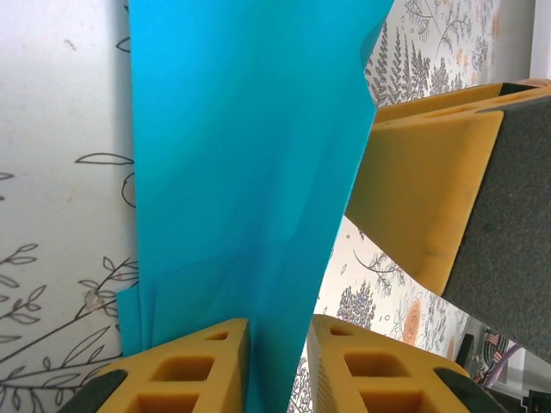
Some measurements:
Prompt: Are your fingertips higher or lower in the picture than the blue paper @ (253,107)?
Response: lower

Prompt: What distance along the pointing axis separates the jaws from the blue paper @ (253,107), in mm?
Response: roughly 21 millimetres

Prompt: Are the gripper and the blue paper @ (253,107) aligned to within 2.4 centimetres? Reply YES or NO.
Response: NO

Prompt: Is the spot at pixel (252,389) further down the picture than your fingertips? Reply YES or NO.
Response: YES

